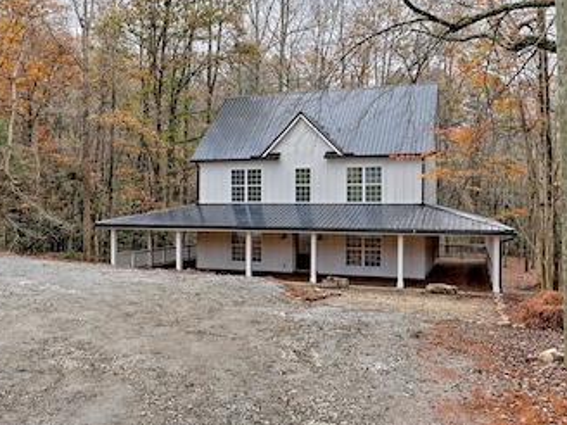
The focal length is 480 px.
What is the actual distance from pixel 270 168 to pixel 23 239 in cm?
1314

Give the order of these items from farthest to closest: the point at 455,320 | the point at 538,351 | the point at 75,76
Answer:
the point at 75,76 > the point at 455,320 > the point at 538,351

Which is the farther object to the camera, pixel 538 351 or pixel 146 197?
pixel 146 197

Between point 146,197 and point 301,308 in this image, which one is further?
point 146,197

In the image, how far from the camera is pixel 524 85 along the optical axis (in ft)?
36.2

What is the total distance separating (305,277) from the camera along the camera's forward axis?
16.6m

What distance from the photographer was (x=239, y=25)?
21503 mm

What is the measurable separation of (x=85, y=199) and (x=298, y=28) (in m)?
12.6

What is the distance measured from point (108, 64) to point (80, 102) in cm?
213

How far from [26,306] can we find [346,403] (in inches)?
260

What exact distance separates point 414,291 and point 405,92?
7413 mm

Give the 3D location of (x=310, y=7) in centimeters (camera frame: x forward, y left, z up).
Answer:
(2233, -133, 988)

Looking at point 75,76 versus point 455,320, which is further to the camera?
point 75,76

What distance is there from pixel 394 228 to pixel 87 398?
33.0ft

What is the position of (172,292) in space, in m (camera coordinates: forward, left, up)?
(10.99, 2.47, -1.77)

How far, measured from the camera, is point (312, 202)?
55.5ft

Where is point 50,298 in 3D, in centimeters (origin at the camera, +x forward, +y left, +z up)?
(980, 456, -165)

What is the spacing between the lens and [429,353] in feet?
21.8

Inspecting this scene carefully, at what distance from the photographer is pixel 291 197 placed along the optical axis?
17.3 m

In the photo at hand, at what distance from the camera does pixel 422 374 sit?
5742 mm

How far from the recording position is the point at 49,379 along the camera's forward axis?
17.7 feet

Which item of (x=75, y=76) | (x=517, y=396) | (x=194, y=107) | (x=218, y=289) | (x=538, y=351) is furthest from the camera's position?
(x=194, y=107)

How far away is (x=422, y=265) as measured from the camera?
15684 millimetres
